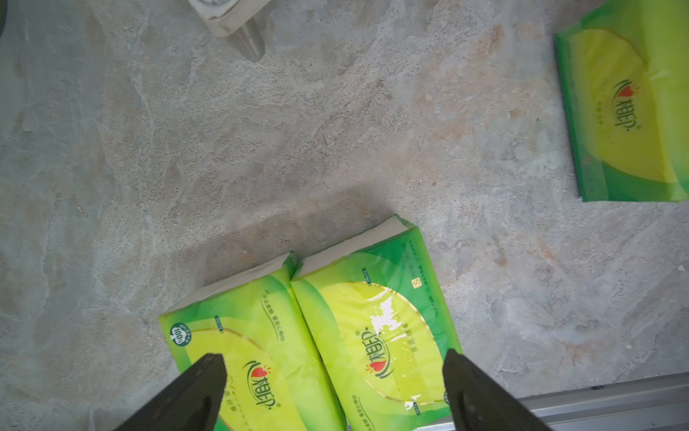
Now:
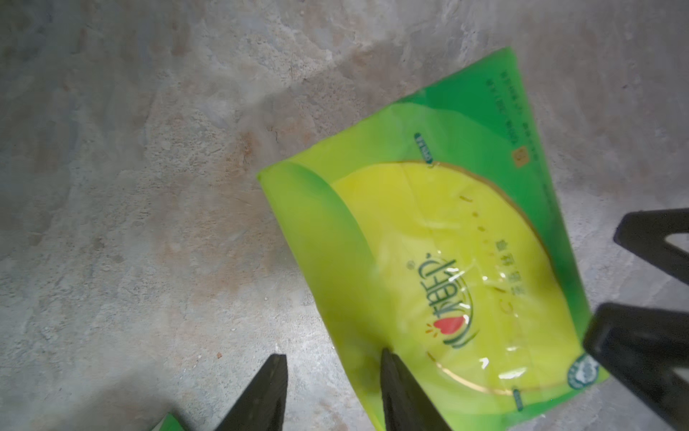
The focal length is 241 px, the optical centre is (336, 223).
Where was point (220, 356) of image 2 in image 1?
[443, 176]
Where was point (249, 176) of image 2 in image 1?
[499, 52]
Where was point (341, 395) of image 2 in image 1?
[515, 227]
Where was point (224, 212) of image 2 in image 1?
[476, 73]
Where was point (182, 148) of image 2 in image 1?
[462, 24]
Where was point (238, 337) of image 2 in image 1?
[460, 165]
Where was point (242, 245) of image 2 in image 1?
[481, 100]
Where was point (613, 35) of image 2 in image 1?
out of view
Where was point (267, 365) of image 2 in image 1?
on the gripper
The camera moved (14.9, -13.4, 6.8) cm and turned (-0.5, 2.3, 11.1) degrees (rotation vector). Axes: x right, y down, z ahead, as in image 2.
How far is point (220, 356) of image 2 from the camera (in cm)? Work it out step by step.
In image 1: (443, 176)
Lens distortion: small, but non-square pixels can throw off triangulation
Depth: about 14.8 cm
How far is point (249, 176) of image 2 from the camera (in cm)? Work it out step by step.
In image 1: (499, 52)
Lens distortion: small, but non-square pixels can throw off triangulation
Depth: about 13.6 cm
